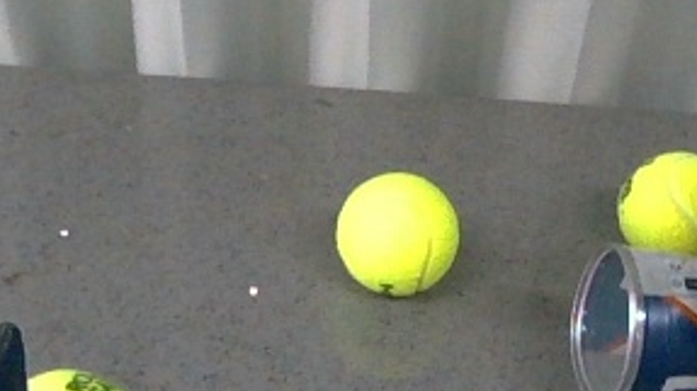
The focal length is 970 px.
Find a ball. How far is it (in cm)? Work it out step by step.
Position in the image: (399, 227)
Edge pixels: (397, 173), (397, 295)
Apparent size = 295 − 173 = 122 px
Real size ≈ 6.4 cm
Depth = focal length × real size ÷ apparent size = 970 × 6.4 ÷ 122 = 50.9 cm
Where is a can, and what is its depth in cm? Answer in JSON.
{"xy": [656, 329], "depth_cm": 39.6}
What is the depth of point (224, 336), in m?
0.50
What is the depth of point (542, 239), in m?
0.59
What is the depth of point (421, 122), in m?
0.71
